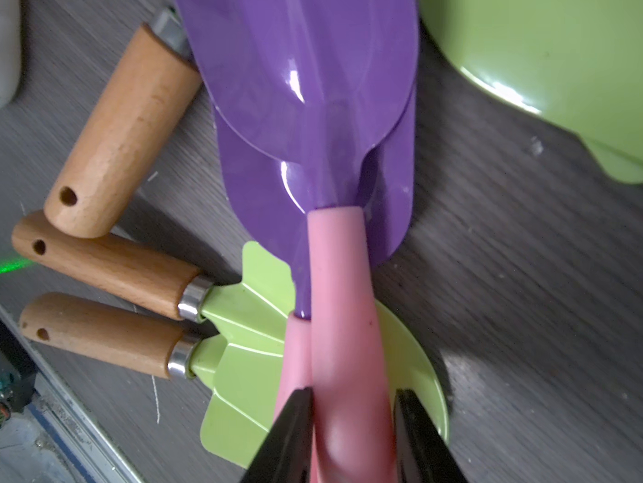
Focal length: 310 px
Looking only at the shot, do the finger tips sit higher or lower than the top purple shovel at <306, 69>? lower
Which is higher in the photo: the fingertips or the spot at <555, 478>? the fingertips
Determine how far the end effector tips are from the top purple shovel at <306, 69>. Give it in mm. 94 mm
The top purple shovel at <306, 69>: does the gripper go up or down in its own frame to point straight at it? up
